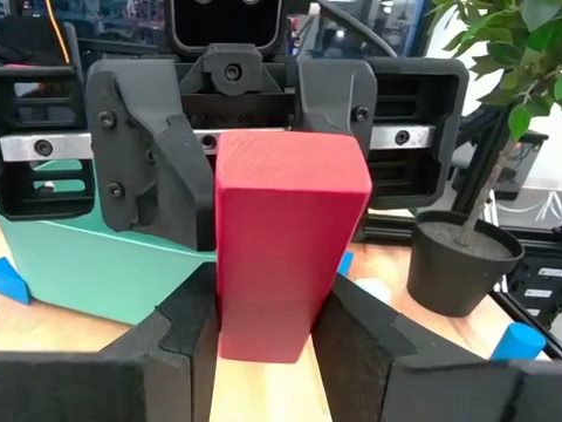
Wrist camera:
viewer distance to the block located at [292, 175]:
2.5 inches
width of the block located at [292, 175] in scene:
1.0 inches
